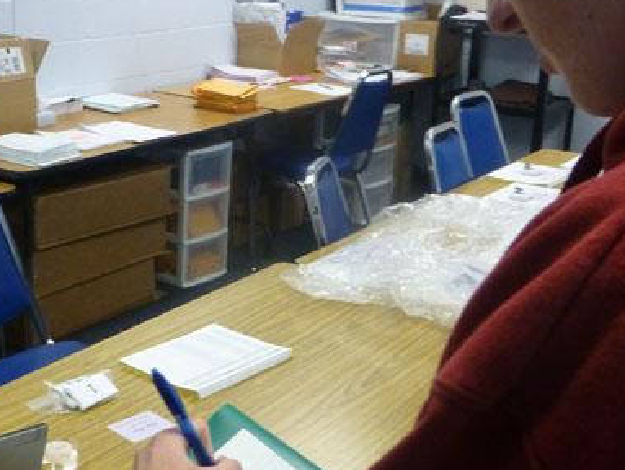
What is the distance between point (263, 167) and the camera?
15.8 ft

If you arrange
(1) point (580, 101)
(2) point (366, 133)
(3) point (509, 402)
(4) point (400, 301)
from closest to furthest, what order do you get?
(3) point (509, 402), (1) point (580, 101), (4) point (400, 301), (2) point (366, 133)

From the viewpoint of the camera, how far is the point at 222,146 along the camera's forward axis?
14.4 ft

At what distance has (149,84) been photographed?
483 cm

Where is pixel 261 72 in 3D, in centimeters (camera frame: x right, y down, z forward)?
(-27, -83, 516)

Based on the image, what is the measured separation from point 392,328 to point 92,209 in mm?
1789

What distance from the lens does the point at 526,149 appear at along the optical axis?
618 cm

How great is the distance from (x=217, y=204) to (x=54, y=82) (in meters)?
0.90

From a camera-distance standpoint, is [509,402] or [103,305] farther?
[103,305]

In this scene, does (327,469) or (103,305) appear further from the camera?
(103,305)

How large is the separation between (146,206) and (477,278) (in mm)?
1846

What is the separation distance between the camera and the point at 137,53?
4698 mm

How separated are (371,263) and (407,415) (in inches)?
30.5

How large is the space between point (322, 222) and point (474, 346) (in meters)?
2.48

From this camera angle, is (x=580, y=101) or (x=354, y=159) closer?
(x=580, y=101)

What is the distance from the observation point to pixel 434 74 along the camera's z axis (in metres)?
5.49

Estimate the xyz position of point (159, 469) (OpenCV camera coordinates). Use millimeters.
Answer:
(-133, 204, 855)

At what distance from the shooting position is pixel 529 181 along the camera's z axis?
3469 millimetres

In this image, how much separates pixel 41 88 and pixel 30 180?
3.41 ft

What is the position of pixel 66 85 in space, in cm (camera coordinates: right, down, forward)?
(-108, -66, 434)

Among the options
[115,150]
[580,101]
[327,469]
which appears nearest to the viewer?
[580,101]

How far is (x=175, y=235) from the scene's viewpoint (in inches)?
171

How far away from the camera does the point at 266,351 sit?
75.8 inches
